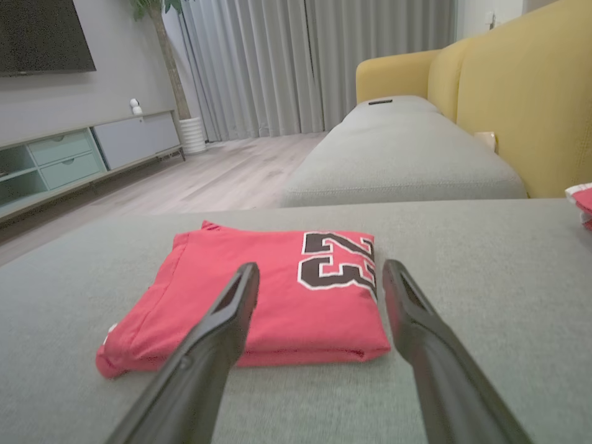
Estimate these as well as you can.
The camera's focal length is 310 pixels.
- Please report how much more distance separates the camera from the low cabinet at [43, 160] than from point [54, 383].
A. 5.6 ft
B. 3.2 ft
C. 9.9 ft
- A
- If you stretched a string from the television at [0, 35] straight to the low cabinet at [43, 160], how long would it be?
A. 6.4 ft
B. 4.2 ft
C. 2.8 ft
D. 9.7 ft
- C
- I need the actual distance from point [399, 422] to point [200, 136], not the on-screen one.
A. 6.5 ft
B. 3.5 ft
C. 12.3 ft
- C
